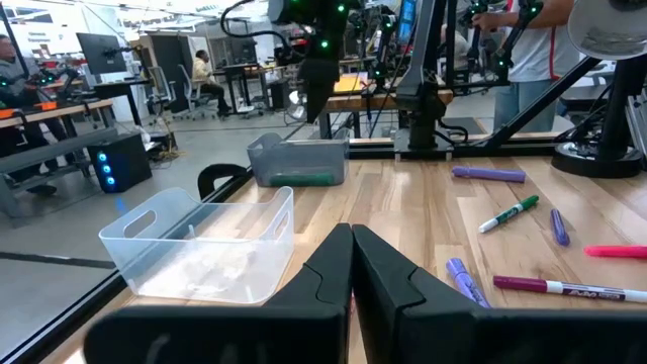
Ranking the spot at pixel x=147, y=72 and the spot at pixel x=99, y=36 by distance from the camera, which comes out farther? the spot at pixel x=147, y=72
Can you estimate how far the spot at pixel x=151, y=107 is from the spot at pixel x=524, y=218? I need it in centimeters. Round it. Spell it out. four hundred ninety-three centimetres
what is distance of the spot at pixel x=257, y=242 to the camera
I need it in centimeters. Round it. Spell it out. thirty-three centimetres
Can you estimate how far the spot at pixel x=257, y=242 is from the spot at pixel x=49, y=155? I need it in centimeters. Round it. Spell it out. three hundred twenty-four centimetres
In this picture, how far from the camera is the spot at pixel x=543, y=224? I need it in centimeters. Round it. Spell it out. forty-four centimetres
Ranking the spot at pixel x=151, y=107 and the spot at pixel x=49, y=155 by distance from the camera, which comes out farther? the spot at pixel x=151, y=107
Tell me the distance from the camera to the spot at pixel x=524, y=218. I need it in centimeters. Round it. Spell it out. forty-six centimetres
